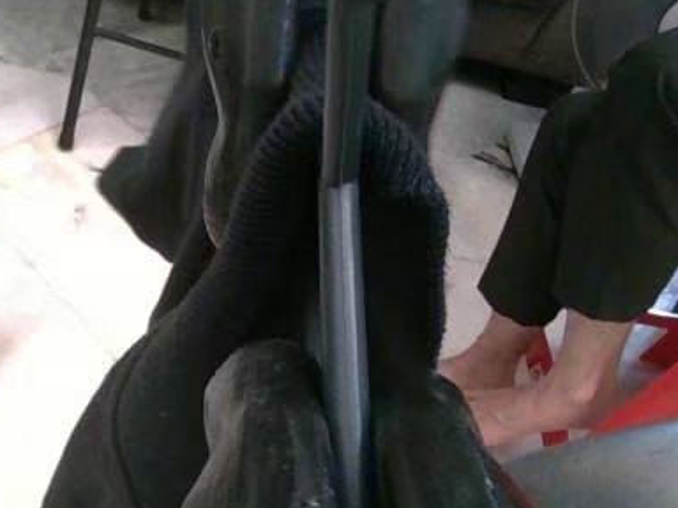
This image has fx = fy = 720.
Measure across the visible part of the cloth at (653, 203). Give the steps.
Actual span ≈ 25.2 cm
Opposite edges: (646, 42), (657, 293)
Apparent span = √((657 - 646)² + (293 - 42)²) = 251 px
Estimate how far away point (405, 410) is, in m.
0.07
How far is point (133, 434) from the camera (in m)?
0.13
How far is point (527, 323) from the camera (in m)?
0.88
